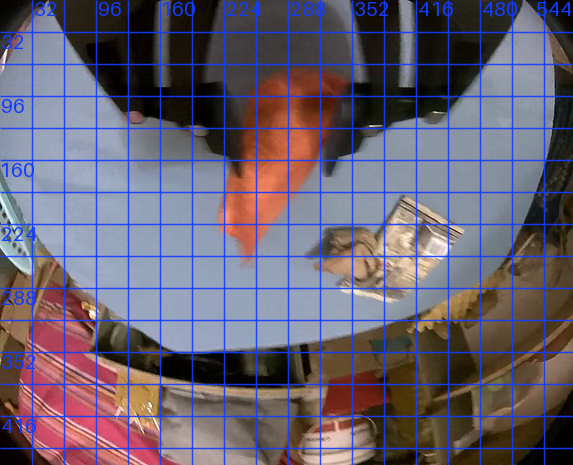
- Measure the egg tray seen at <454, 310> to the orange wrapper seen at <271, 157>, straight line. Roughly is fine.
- About 29 in
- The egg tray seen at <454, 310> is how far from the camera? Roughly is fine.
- About 20 in
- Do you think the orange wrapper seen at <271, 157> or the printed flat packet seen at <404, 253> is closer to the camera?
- The orange wrapper
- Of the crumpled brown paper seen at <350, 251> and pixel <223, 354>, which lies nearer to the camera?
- The crumpled brown paper seen at <350, 251>
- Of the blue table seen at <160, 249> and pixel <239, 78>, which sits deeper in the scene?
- The blue table seen at <160, 249>
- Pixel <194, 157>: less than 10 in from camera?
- Yes
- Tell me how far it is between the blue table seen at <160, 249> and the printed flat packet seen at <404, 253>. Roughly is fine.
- About 9 in
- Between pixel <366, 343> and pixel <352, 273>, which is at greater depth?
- Pixel <366, 343>
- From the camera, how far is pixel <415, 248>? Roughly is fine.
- About 7 in
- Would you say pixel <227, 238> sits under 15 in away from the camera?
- Yes
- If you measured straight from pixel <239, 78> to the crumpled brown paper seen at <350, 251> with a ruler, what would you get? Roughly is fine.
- About 6 in
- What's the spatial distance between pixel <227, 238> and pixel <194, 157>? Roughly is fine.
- About 3 in
